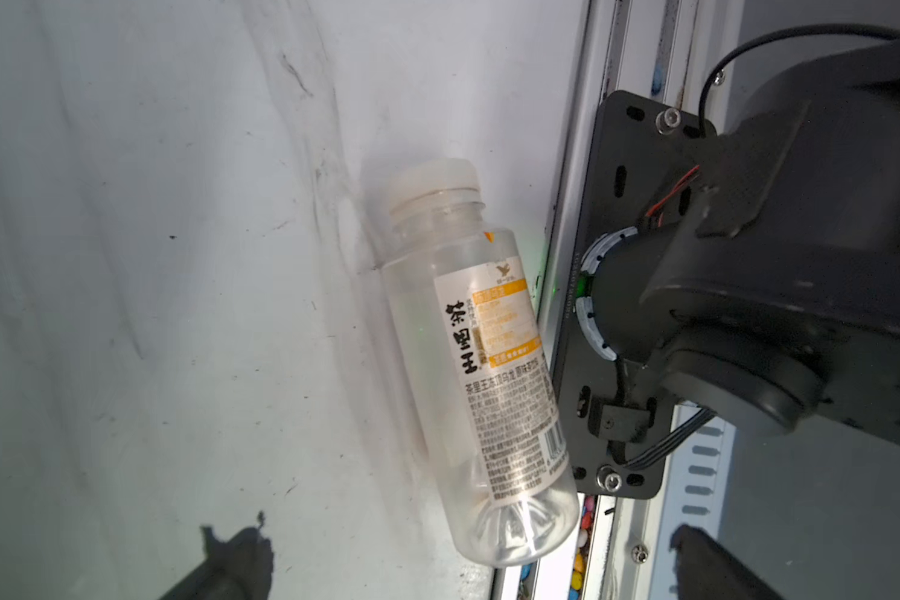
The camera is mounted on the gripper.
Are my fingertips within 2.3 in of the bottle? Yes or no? No
